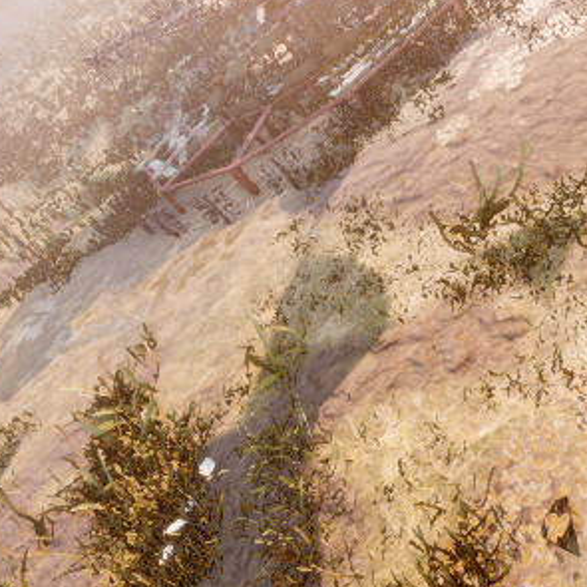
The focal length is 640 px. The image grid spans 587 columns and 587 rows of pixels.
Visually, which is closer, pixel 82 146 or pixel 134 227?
pixel 134 227

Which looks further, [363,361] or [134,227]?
[134,227]

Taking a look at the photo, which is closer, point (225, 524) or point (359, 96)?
point (225, 524)

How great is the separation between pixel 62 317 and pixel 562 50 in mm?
13503

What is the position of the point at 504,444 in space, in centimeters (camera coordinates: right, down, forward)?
(194, 135, 578)

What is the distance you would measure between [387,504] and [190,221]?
37.5 ft

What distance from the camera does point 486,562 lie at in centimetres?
513

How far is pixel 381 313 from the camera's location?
8.28m

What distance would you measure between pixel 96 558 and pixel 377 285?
488 centimetres

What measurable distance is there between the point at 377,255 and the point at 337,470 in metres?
3.34

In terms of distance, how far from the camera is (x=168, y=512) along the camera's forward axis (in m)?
8.64

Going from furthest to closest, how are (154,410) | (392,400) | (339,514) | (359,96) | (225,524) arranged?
1. (359,96)
2. (154,410)
3. (225,524)
4. (392,400)
5. (339,514)

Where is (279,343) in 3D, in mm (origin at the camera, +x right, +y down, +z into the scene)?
(-137, 650, 9273)

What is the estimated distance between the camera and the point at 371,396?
7.47 metres

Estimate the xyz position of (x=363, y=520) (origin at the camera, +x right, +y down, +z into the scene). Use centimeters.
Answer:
(72, 214, 643)

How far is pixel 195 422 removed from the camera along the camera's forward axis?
31.5 feet

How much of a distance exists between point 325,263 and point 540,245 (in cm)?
376

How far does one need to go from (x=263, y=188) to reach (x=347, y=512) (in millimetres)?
9423

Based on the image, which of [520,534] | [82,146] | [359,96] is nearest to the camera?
[520,534]

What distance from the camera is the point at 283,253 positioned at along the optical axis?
11.3 metres

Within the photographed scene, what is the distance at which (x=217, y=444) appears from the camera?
29.2 feet

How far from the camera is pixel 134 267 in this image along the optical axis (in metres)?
16.6

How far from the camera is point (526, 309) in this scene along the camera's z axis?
22.9 feet
